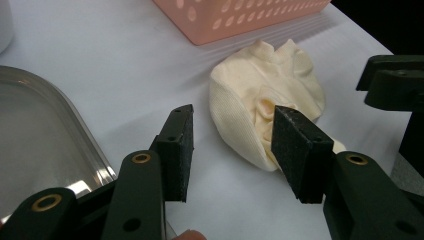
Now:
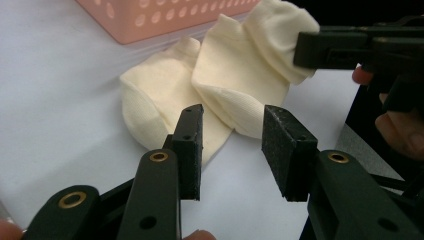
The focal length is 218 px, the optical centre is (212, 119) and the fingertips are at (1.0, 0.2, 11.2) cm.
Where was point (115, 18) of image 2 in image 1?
[195, 21]
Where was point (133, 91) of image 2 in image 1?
[225, 90]
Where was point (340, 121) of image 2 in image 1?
[394, 138]
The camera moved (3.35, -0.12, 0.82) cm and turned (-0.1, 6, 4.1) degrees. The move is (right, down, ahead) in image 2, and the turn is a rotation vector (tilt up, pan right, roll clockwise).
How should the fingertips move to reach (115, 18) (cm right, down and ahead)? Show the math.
In image 1: (195, 21)
Lens distortion: small
With the camera's turn undone = (195, 21) rotated by (0.1, -6, -4.1) degrees = (165, 21)
Shift in x = 165 - 115 = 50 px
Pixels from centre = 165 - 212 = -47 px
Depth = (focal length · move right - pixels from centre · move ahead) / shift = (218 · 3.35 - (-47) · 0.82) / 50 = (730.3 - (-38.54)) / 50 = 768.84 / 50 = 15.4 cm
Right of the camera = (x - centre x) · depth / focal length = (115 - 212) · 15.4 / 218 = -6.9 cm
Down from the camera = (y - centre y) · depth / focal length = (18 - 119) · 15.4 / 218 = -7.1 cm
Offset = (right, down, depth) - fingertips = (-6.9, -7.1, 15.4) - (1.0, 0.2, 11.2) = (-7.9, -7.3, 4.2) cm
Would closing now pinch that exact spot? no
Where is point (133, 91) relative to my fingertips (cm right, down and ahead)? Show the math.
In image 1: (225, 90)
Lens distortion: small
With the camera's turn undone = (225, 90) rotated by (0.1, -6, -4.1) degrees = (200, 90)
Shift in x = 200 - 133 = 67 px
Pixels from centre = 200 - 212 = -12 px
Depth = (focal length · move right - pixels from centre · move ahead) / shift = (218 · 3.35 - (-12) · 0.82) / 67 = (730.3 - (-9.84)) / 67 = 740.14 / 67 = 11.0 cm
Right of the camera = (x - centre x) · depth / focal length = (133 - 212) · 11.0 / 218 = -4.0 cm
Down from the camera = (y - centre y) · depth / focal length = (91 - 119) · 11.0 / 218 = -1.4 cm
Offset = (right, down, depth) - fingertips = (-4.0, -1.4, 11.0) - (1.0, 0.2, 11.2) = (-5.0, -1.6, -0.2) cm
Would closing now pinch that exact spot? maybe
